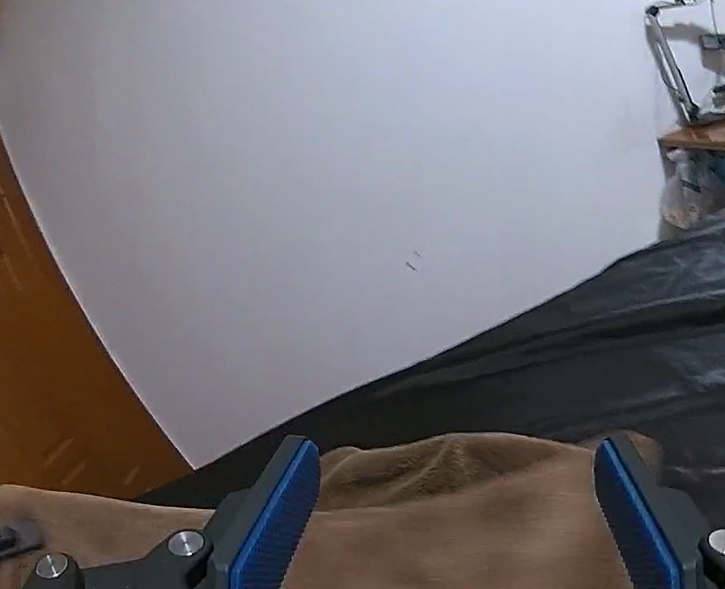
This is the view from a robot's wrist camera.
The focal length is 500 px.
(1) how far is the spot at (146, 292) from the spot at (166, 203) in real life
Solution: 0.341 meters
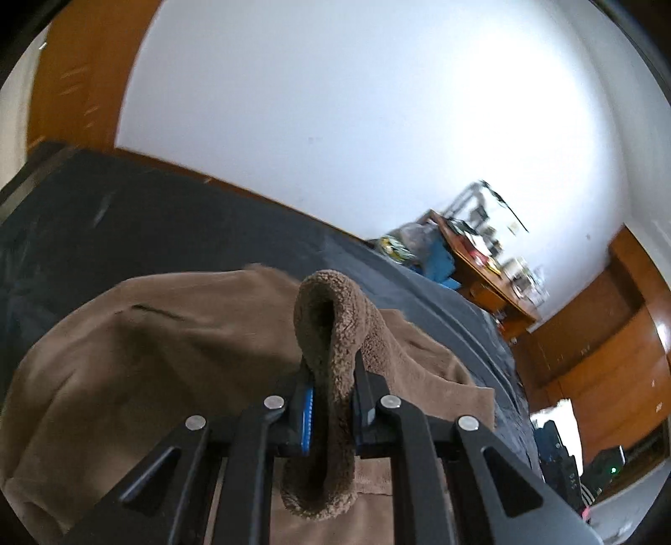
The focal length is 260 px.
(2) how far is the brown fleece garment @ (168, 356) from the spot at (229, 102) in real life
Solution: 1.436 meters
